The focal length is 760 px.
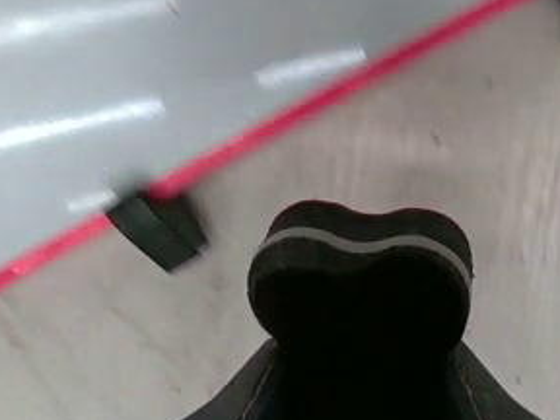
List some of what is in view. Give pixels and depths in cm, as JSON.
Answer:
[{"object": "small black eraser block", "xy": [362, 271], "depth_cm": 13.0}]

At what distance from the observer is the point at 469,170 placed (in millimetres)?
244

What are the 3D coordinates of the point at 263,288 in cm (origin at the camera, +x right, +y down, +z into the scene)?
(-0.3, 1.4, 13.4)

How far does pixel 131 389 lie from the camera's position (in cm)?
27.7

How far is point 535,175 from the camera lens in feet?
0.785

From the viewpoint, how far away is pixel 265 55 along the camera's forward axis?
0.234 meters

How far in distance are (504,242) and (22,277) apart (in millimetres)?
170

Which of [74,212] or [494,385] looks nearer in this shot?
[494,385]

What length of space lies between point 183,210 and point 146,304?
39 millimetres

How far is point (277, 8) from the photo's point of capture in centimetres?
22.6

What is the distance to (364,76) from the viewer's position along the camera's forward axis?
24.8 cm

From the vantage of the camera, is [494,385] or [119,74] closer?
[494,385]

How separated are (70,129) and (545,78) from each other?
14.6 centimetres

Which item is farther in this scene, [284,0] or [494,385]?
[284,0]

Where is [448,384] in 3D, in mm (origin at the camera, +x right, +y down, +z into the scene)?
(27, 27, 116)

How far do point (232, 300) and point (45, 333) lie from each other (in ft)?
0.234

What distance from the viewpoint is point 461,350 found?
13.1 centimetres

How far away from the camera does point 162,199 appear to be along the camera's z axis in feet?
0.814
